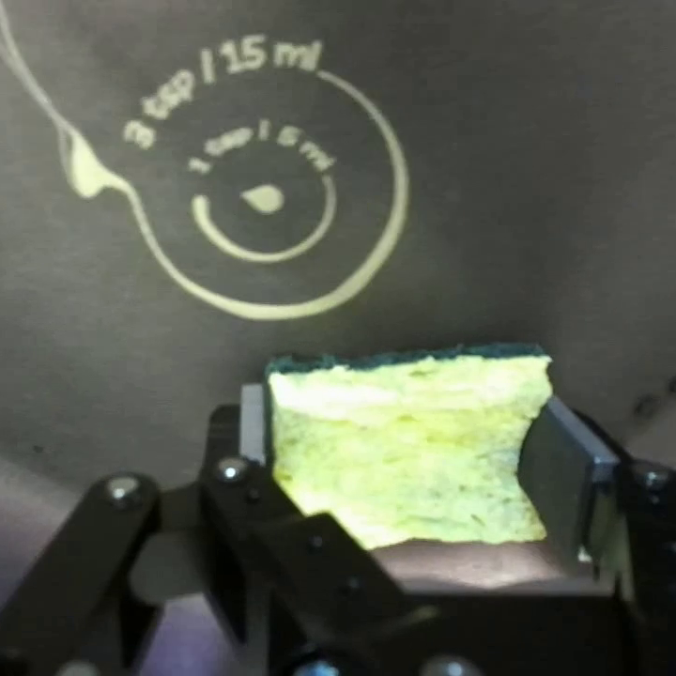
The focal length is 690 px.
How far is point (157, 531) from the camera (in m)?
0.111
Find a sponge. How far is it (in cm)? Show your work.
Location: (412, 450)
Edge pixels: (408, 355), (416, 540)
Size in pixels = √((416 − 408)² + (540 − 355)²) = 185 px
Physical size ≈ 4.4 cm
Depth = focal length × physical size ÷ size in pixels = 690 × 4.4 ÷ 185 = 16.4 cm
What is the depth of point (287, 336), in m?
0.165
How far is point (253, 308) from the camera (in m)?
0.162
